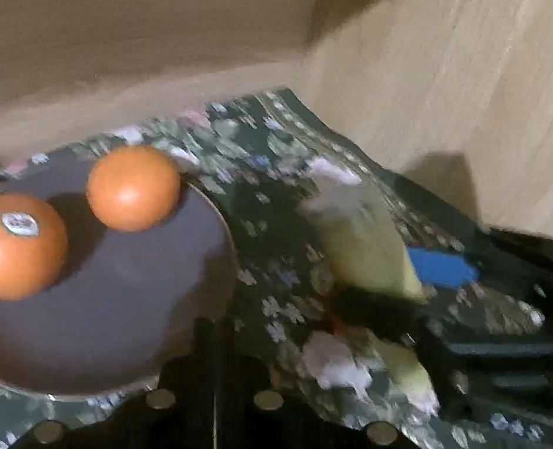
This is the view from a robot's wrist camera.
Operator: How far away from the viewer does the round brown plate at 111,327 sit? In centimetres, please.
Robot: Roughly 18.5 centimetres
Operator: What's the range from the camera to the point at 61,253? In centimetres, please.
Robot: Roughly 17.7 centimetres
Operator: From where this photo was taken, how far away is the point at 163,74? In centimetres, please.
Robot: Roughly 31.7 centimetres
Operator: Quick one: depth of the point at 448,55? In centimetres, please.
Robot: Roughly 28.7 centimetres
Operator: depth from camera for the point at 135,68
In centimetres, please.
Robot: Roughly 29.1 centimetres
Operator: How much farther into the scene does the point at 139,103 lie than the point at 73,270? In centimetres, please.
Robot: Roughly 11.9 centimetres
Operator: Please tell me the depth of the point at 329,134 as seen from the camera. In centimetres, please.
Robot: Roughly 41.5 centimetres
